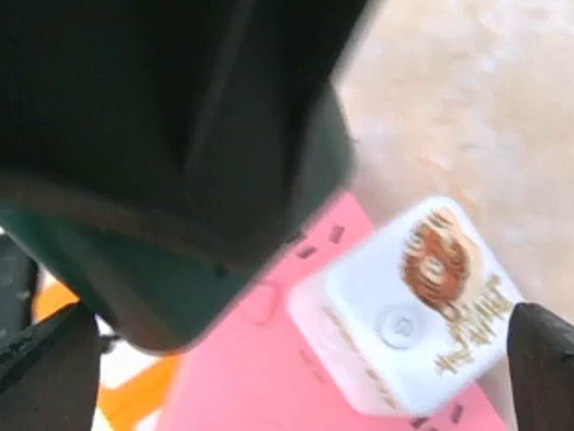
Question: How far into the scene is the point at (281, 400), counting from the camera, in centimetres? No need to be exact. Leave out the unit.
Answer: 30

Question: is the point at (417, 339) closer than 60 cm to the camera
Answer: yes

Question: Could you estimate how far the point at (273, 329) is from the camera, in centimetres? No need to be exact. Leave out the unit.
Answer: 30

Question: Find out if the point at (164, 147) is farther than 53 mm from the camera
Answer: yes

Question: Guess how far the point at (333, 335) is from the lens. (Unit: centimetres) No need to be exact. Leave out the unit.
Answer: 26

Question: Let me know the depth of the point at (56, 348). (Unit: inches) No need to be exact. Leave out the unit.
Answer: 5

